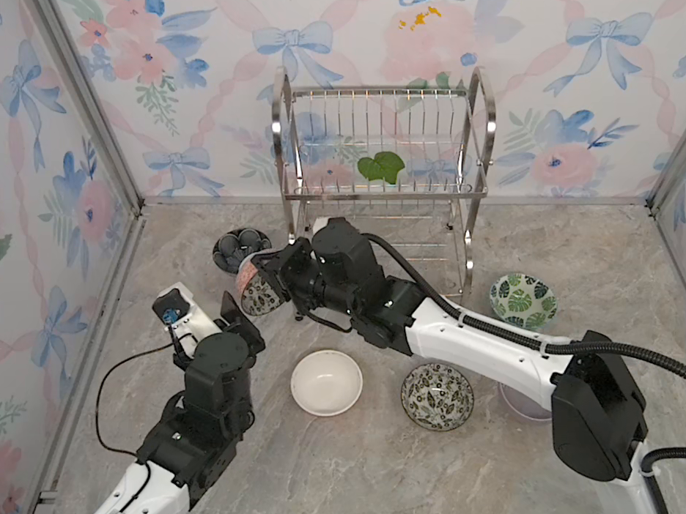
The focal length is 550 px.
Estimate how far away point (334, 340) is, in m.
1.009
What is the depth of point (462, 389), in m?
0.905
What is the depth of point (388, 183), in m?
0.877
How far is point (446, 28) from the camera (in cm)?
96.4
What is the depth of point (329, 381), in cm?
92.7
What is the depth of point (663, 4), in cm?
93.3
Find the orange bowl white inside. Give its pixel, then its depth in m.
(327, 382), 0.931 m
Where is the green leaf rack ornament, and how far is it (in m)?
(385, 164), 0.903 m
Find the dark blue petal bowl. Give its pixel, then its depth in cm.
(238, 241), 110.8 cm
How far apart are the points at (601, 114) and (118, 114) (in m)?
0.973
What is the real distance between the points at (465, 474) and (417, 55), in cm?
72.8
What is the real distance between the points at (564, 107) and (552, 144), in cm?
9.4
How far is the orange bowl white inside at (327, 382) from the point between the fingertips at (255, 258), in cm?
26.2
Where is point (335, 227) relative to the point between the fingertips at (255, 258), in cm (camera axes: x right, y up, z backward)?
12.6, 3.9, 14.7
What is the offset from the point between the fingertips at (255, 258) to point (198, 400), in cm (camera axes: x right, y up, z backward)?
-1.1, -14.7, 23.9
